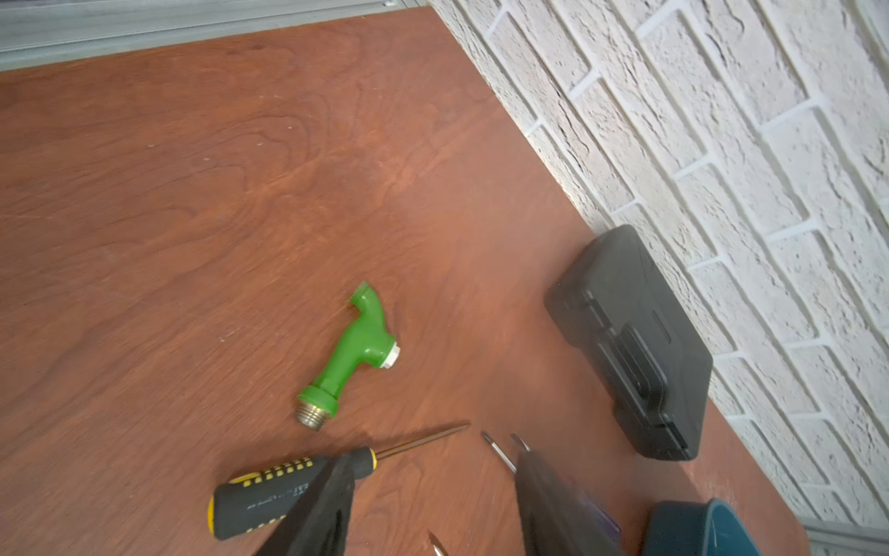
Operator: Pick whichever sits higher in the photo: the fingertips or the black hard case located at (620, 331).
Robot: the black hard case located at (620, 331)
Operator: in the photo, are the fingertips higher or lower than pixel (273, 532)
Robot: higher
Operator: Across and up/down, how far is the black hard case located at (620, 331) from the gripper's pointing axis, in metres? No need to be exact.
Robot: 0.21m to the right / 0.12m down
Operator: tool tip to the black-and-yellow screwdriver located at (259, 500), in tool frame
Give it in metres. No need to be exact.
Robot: 0.10m to the left / 0.09m down / 0.04m forward
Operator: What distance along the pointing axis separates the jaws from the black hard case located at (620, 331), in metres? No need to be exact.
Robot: 0.23m
